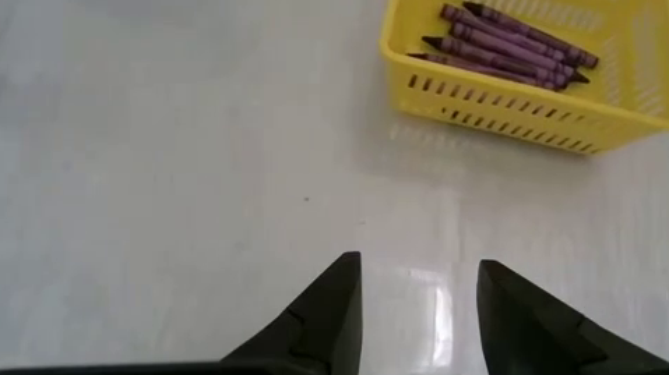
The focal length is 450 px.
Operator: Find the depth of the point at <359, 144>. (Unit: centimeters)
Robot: 24.8 cm
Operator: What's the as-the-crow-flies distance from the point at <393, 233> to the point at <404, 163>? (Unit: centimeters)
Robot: 4.1 cm
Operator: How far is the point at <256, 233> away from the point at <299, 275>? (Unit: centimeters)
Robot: 2.9 cm
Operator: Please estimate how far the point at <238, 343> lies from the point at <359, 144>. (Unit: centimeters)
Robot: 11.7 cm
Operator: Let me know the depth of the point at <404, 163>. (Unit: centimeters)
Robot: 24.4 cm
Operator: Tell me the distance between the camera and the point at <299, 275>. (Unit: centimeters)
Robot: 21.4 cm
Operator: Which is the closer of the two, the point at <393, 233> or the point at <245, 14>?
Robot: The point at <393, 233>
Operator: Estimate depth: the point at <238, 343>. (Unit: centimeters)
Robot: 19.8 cm
